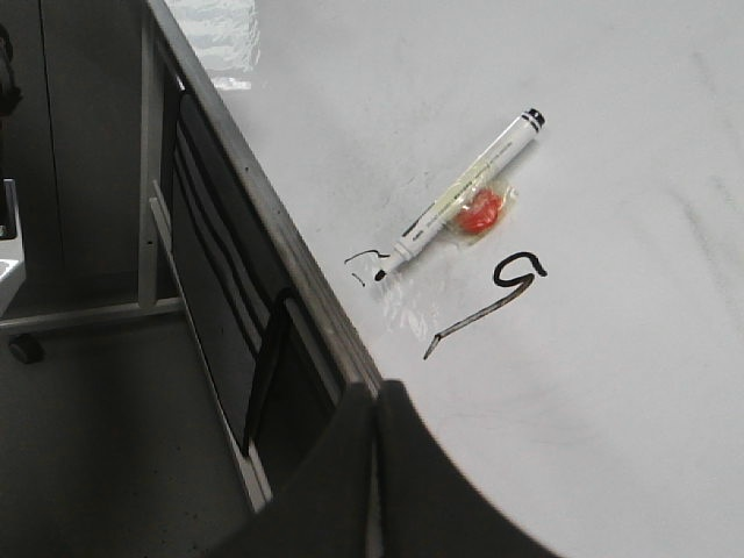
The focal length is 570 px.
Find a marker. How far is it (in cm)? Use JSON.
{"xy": [523, 130], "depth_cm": 36.0}
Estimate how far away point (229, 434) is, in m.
0.80
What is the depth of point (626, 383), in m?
0.28
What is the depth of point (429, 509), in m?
0.07
